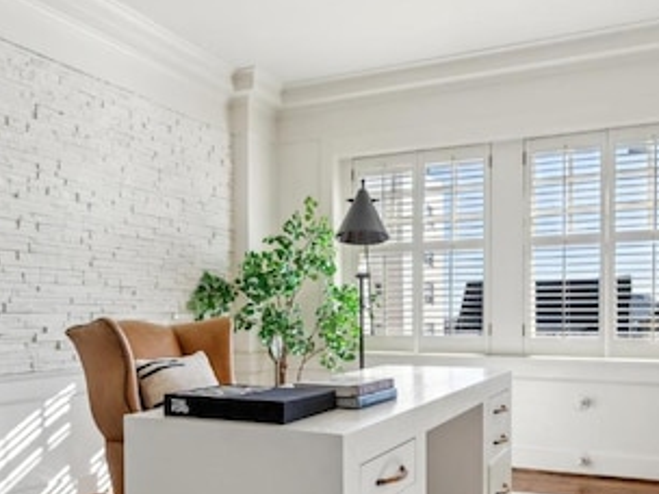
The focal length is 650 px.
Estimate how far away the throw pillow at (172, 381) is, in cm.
262.3
